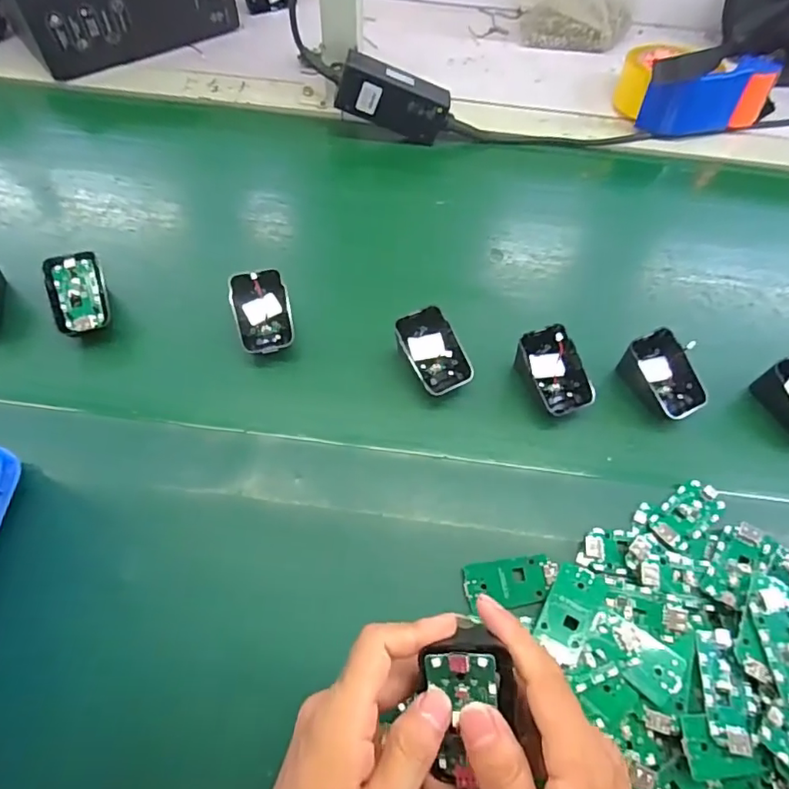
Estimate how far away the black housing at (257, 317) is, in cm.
44.5
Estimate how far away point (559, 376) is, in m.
0.412
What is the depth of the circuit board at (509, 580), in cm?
35.9
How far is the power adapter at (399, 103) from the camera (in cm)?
56.4
